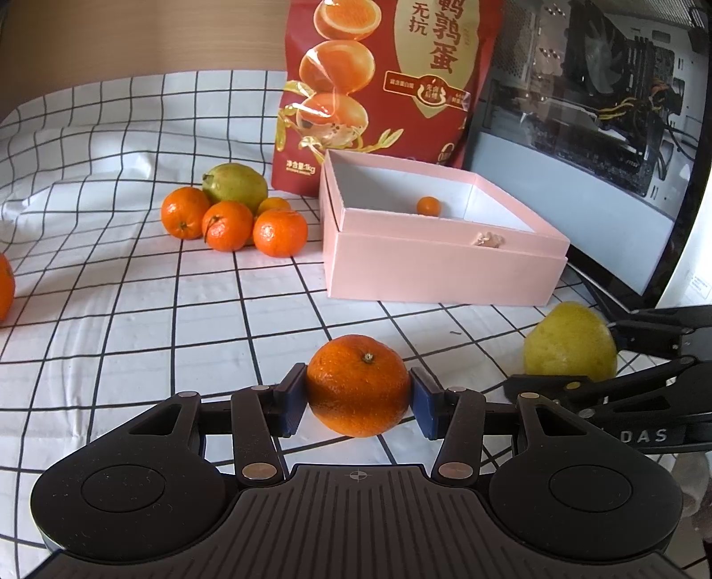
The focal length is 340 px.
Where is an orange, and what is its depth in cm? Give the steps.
Location: (357, 378)
Opposite edges: (306, 386), (410, 386)
Span in pixels = 410 - 306 = 104 px
Physical span ≈ 4.1 cm
Depth = focal length · physical span / span in pixels = 340 · 4.1 / 104 = 13.4 cm
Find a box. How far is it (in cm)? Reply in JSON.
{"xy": [384, 252], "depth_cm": 22.0}
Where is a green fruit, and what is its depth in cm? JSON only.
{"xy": [572, 342], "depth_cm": 15.2}
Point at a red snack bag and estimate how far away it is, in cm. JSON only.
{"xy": [386, 77], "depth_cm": 32.7}
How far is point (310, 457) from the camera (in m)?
0.14
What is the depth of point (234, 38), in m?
0.32
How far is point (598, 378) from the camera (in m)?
0.14
